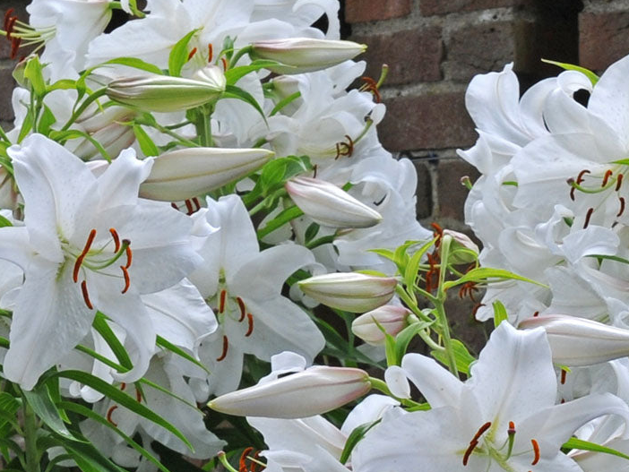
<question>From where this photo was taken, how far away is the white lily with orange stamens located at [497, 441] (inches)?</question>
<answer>Roughly 85.3 inches.</answer>
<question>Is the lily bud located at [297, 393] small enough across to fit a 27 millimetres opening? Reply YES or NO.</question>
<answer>NO.</answer>
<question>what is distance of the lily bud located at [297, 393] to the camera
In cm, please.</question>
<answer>Depth: 221.1 centimetres.</answer>
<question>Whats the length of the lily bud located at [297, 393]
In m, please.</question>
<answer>It's 0.149 metres long.</answer>
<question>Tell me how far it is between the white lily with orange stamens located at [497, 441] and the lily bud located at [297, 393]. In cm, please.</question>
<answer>Approximately 19.8 centimetres.</answer>
